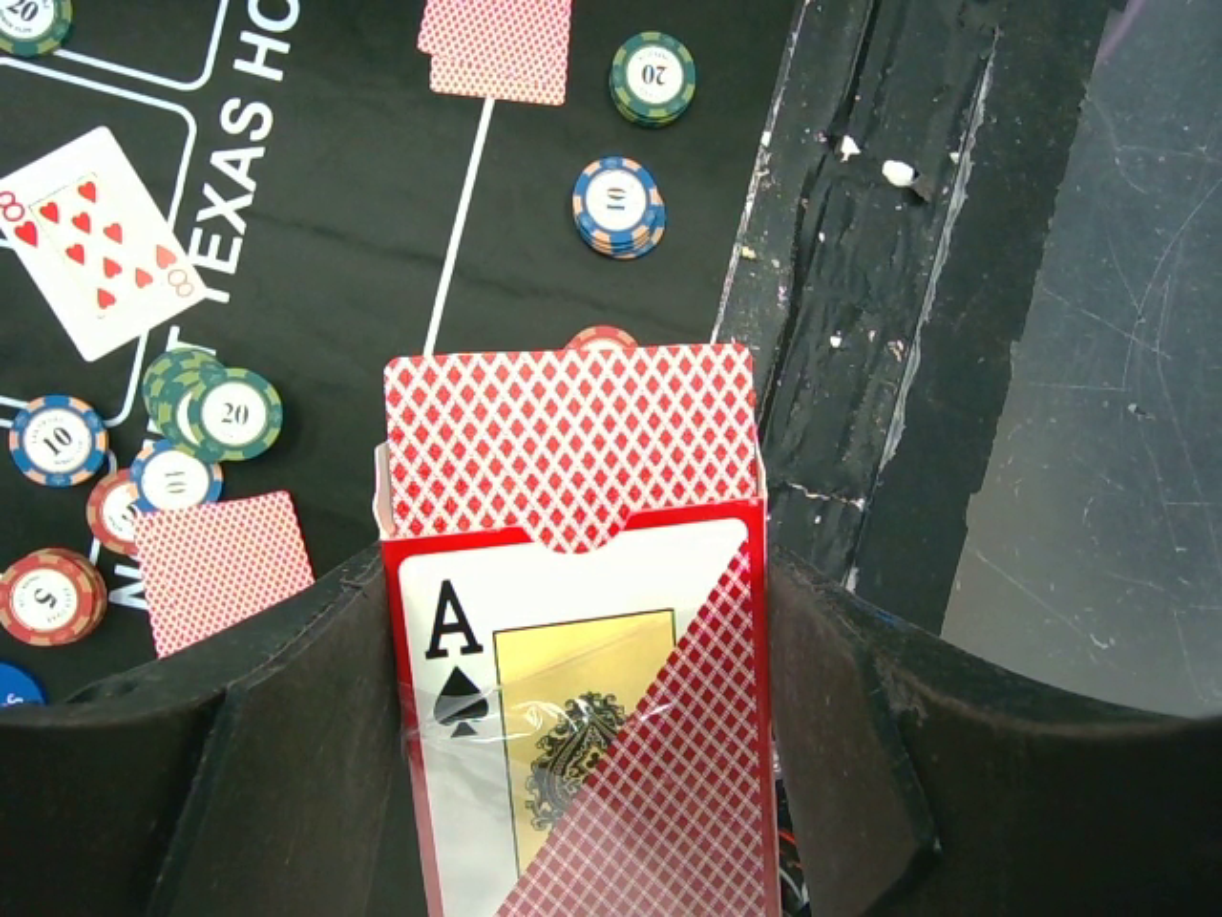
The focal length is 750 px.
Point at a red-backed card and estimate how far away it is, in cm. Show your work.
Position in the image: (575, 558)
Endpoints: (397, 644), (764, 629)
Apparent size = √((764 - 397)² + (644 - 629)²) = 367 px
Actual size ≈ 6.2 cm
Distance = focal length × actual size / apparent size = 750 × 6.2 / 367 = 12.7 cm
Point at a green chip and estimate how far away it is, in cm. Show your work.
Position in the image: (235, 411)
Endpoints: (188, 414), (281, 414)
Apparent size = 281 - 188 = 93 px
Actual size ≈ 3.9 cm
Distance = focal length × actual size / apparent size = 750 × 3.9 / 93 = 31.5 cm
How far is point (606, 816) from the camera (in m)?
0.128
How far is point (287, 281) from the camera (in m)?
0.345
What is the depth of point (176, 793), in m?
0.064
